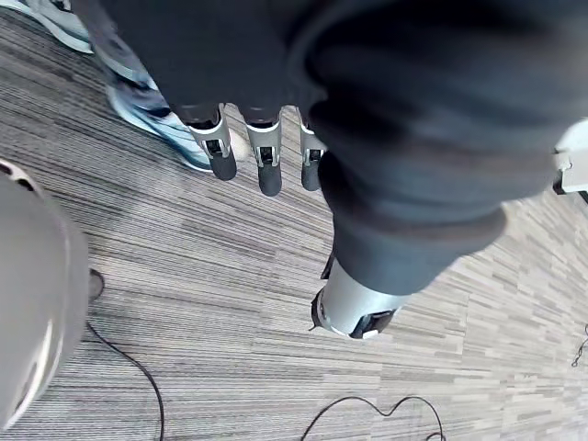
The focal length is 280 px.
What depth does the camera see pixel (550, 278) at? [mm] 1851 millimetres.
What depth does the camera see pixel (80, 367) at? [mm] 500 millimetres.
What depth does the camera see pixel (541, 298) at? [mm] 1758 millimetres.
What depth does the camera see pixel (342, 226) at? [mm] 93 millimetres.
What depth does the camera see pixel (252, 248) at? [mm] 681 millimetres.
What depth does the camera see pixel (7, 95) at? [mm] 441 millimetres.
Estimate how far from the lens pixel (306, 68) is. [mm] 69 millimetres.
